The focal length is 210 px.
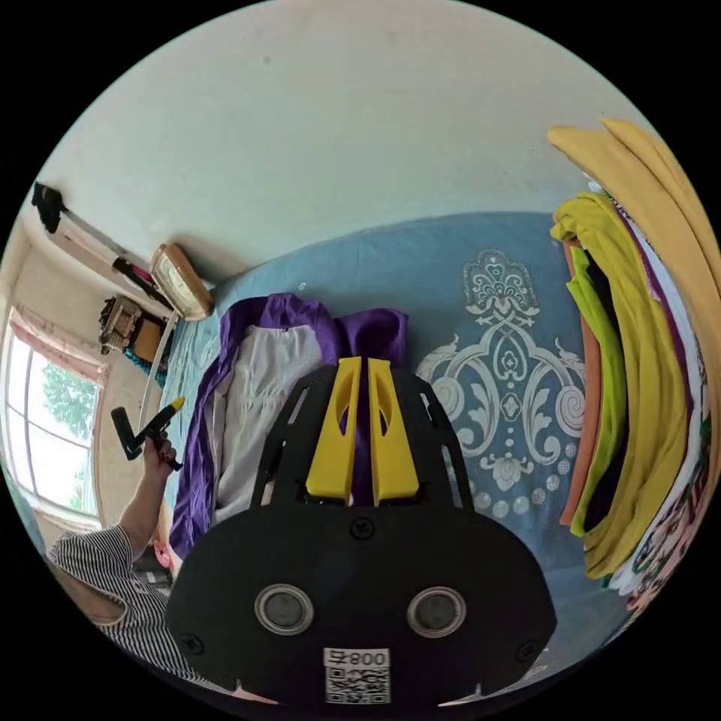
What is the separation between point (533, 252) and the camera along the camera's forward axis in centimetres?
20.9

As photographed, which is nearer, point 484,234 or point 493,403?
point 493,403

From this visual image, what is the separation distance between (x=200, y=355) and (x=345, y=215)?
0.607 m

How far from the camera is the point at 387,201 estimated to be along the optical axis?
311 mm

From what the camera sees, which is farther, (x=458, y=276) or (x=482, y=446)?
(x=458, y=276)

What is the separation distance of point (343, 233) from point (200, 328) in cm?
63.7

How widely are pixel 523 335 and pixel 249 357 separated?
44.4 centimetres

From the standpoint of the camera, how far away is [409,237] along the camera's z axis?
307mm

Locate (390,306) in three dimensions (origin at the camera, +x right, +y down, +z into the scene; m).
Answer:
(0.038, -0.082, 0.282)

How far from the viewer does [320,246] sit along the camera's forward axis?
0.408m

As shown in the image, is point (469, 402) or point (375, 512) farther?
point (469, 402)

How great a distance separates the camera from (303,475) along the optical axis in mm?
61

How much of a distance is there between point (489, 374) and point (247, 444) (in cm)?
37.7

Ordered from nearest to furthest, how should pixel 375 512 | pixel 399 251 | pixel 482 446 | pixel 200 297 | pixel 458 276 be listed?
pixel 375 512
pixel 482 446
pixel 458 276
pixel 399 251
pixel 200 297

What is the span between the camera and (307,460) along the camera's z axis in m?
0.066

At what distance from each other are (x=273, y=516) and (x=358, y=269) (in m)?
0.350

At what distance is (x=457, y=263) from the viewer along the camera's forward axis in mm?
256

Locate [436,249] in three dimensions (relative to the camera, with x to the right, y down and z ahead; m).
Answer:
(0.110, -0.174, 0.277)

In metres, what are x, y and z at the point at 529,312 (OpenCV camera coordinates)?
(0.194, -0.063, 0.196)

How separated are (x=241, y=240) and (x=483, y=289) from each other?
59.5cm

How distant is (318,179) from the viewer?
296 millimetres

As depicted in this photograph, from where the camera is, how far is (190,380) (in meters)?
0.562

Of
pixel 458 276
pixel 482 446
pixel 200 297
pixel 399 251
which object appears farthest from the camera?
pixel 200 297
